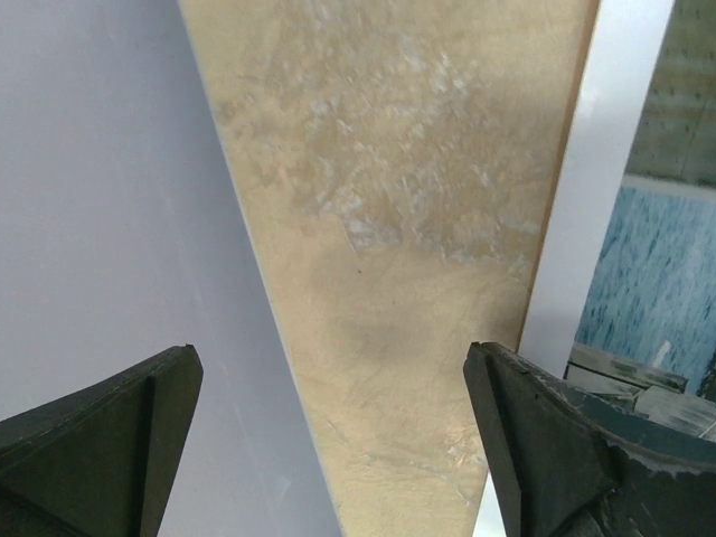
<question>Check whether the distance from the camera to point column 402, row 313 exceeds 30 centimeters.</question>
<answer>no</answer>
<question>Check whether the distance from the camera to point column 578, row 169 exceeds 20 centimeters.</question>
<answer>no</answer>
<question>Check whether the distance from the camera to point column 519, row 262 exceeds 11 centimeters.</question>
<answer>yes</answer>
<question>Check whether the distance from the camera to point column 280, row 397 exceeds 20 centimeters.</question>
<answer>yes</answer>
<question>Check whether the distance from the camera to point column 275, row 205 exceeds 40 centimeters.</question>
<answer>no</answer>
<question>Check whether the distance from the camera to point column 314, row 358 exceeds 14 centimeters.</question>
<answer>yes</answer>
